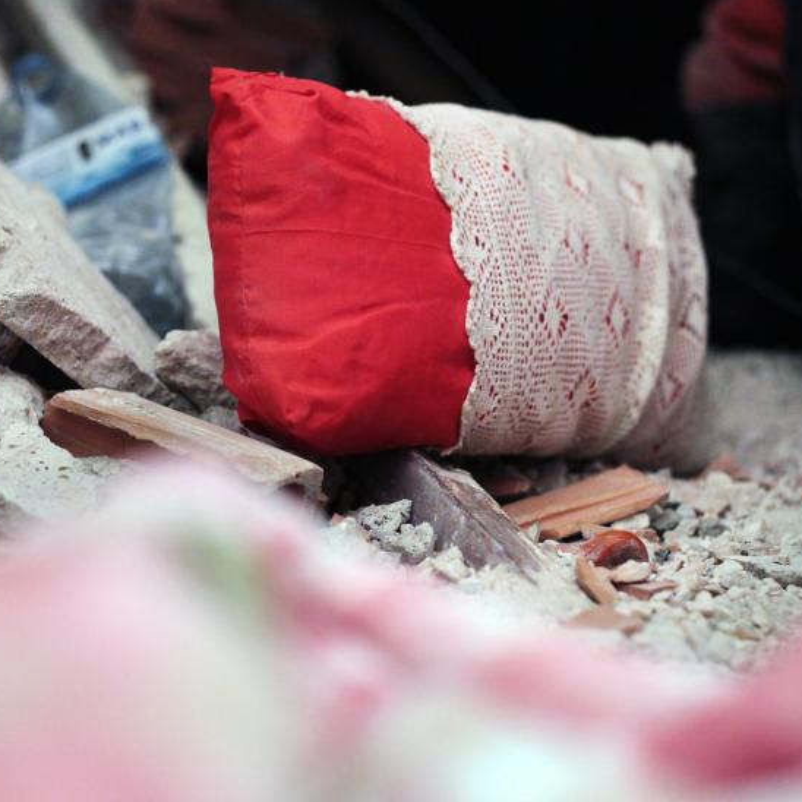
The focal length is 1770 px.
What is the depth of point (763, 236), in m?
2.042
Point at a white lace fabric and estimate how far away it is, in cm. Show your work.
Location: (571, 286)
Edge pixels: (518, 119), (627, 458)
Apparent size = √((627 - 518)² + (458 - 119)²) = 356 px
Physical size ≈ 26.6 cm
Distance = focal length · physical size / apparent size = 1770 · 26.6 / 356 = 132.3 cm
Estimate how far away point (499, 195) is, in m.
1.265
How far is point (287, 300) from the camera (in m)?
1.165
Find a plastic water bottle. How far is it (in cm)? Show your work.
Location: (97, 179)
Edge pixels: (21, 59), (185, 325)
Apparent size = √((185 - 21)² + (325 - 59)²) = 312 px
Physical size ≈ 29.3 cm
Distance = focal length · physical size / apparent size = 1770 · 29.3 / 312 = 166.2 cm
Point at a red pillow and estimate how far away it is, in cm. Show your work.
Location: (332, 268)
Edge pixels: (274, 75), (385, 447)
Apparent size = √((385 - 274)² + (447 - 75)²) = 388 px
Physical size ≈ 25.9 cm
Distance = focal length · physical size / apparent size = 1770 · 25.9 / 388 = 118.2 cm
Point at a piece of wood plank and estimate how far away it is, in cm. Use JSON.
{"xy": [97, 66], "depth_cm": 197.3}
